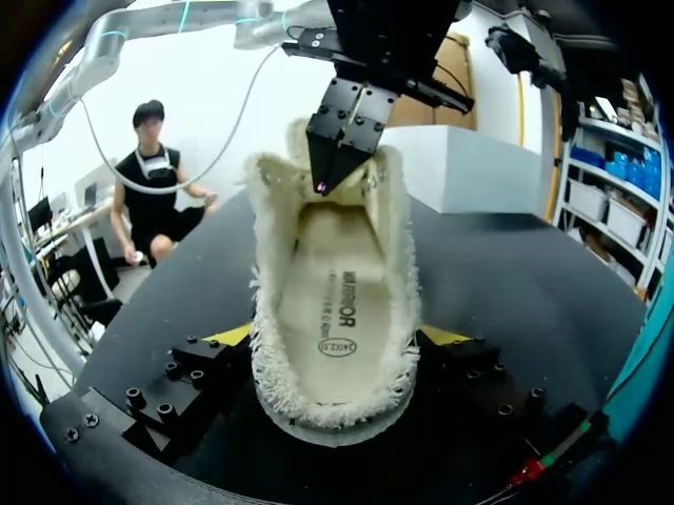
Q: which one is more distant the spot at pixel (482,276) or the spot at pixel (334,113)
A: The spot at pixel (482,276)
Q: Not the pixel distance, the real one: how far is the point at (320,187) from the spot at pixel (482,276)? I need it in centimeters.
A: 16.5 cm
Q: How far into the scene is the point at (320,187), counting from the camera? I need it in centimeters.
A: 13.4 cm
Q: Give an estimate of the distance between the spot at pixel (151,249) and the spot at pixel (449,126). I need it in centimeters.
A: 118.1 cm
